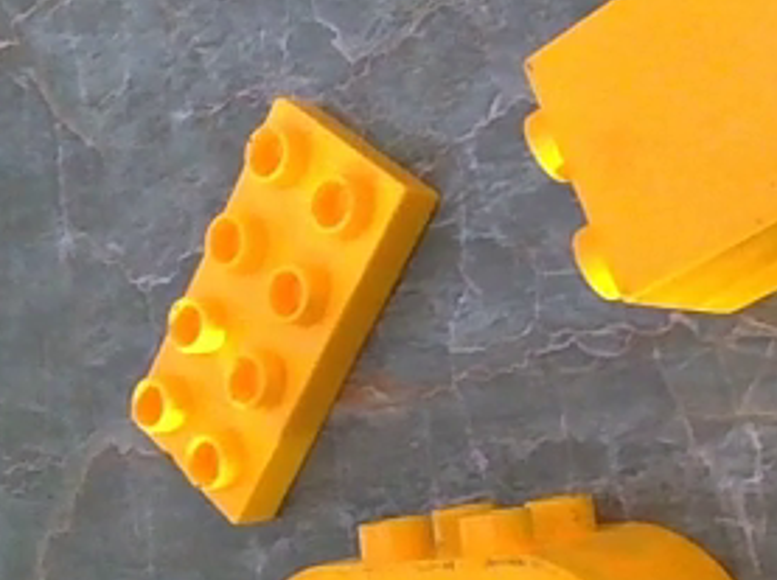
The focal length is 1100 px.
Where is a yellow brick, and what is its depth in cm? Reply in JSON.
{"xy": [321, 225], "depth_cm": 16.6}
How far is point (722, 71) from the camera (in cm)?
11.5
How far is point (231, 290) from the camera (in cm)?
18.0
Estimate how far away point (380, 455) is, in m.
0.176
